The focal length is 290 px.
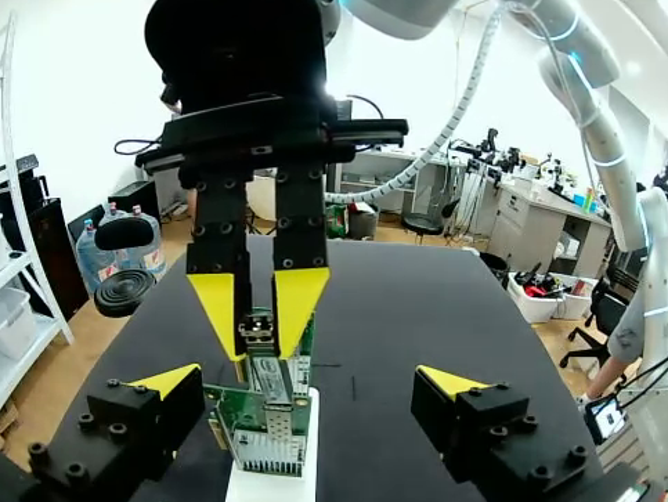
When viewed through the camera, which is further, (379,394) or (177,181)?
(177,181)

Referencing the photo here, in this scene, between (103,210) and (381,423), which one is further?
(103,210)

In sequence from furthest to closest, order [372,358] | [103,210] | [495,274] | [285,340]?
1. [103,210]
2. [495,274]
3. [372,358]
4. [285,340]

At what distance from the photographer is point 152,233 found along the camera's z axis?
1.143 meters

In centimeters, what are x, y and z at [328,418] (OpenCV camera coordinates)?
(-0.3, 18.0, 27.8)

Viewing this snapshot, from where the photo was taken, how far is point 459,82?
96.09 inches

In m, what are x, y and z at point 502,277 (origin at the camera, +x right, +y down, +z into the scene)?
(1.122, 0.160, 1.692)

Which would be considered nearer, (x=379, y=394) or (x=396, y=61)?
(x=379, y=394)

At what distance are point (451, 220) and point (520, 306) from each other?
1297 mm

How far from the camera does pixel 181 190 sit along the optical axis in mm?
3083

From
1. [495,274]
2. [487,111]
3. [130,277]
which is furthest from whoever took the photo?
[487,111]

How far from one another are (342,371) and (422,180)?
2663 mm

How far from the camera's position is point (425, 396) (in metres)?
0.097

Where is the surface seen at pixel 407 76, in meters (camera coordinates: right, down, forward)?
(0.761, -1.726, 2.458)

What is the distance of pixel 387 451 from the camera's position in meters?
0.244

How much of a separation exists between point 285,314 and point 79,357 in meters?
1.695

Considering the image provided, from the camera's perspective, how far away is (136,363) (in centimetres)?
29.7

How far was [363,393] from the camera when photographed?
31.3cm

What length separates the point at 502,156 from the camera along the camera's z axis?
69.90 inches

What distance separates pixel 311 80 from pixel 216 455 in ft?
1.030

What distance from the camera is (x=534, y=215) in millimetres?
1561

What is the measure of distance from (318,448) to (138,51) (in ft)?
10.361

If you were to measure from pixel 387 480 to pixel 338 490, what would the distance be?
0.163 ft
